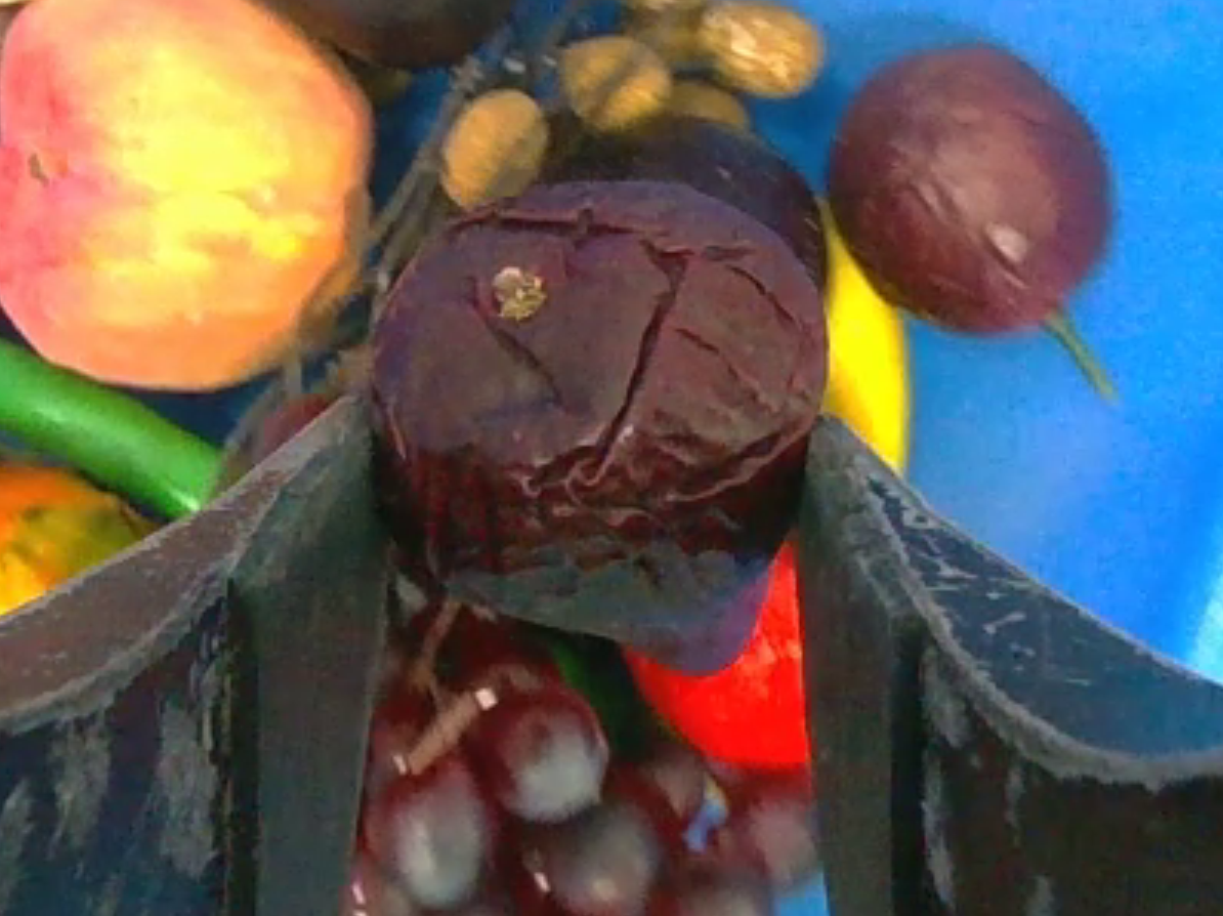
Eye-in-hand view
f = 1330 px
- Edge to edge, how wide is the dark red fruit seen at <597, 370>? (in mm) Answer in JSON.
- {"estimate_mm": 45}
